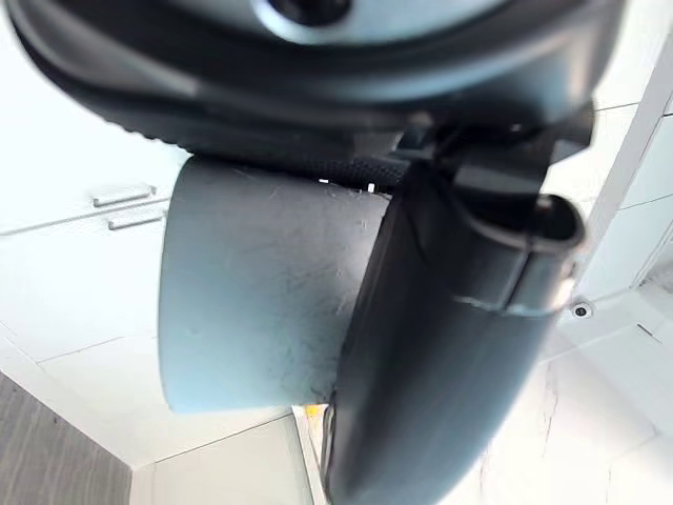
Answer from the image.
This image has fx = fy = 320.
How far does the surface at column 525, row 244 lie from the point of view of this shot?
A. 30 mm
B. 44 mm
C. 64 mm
B

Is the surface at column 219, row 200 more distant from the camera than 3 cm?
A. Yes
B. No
A

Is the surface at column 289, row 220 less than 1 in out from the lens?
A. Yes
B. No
B

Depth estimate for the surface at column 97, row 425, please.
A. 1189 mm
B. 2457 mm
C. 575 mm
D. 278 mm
A

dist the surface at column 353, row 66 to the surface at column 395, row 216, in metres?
0.023 m

